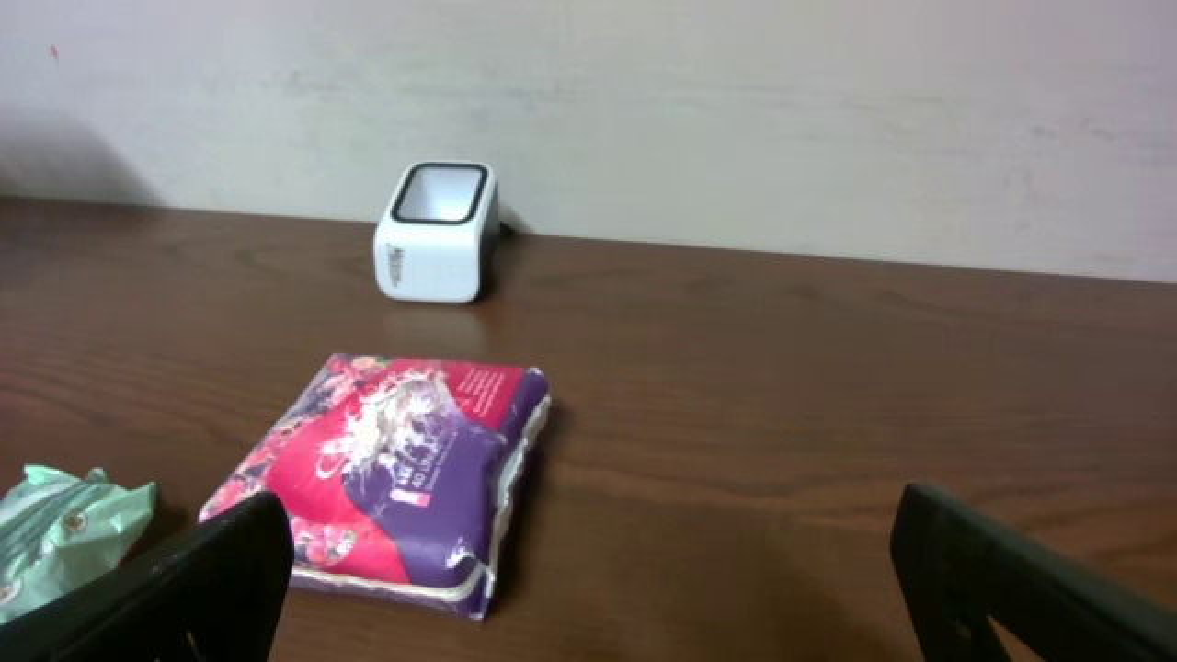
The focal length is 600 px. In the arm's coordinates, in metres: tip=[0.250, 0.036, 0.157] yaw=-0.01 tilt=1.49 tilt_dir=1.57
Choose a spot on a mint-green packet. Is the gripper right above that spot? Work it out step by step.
Mint-green packet: pixel (76, 521)
Where the gripper would land: below the image
Error right in the image ~ -0.224 m
Error up in the image ~ 0.117 m
Image right, in the arm's axes = (cos(yaw), sin(yaw)) = (cos(-0.01), sin(-0.01)) = (1.000, -0.010)
Image up, in the arm's axes = (-sin(yaw), cos(yaw)) = (0.010, 1.000)
Move = error right * image right + error up * image up = -0.224 * (1.000, -0.010) + 0.117 * (0.010, 1.000) = (-0.223, 0.119) m
New position = tip + move = (0.250, 0.036) + (-0.223, 0.119) = (0.027, 0.155) m
Length of the move = sqrt((-0.223)**2 + 0.119**2) = 0.253 m
Lined up (within 0.02 m)? 0.253 >= 0.02, so no
